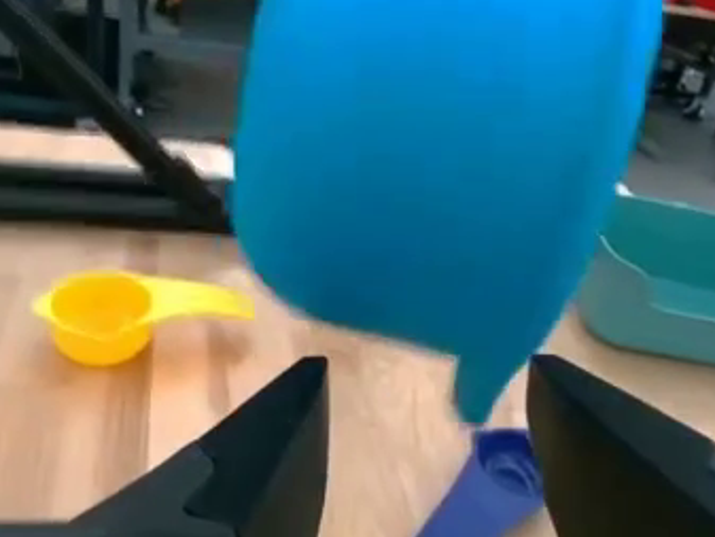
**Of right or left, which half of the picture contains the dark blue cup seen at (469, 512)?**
Right.

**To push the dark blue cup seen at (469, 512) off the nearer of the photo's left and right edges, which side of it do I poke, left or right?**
Left.

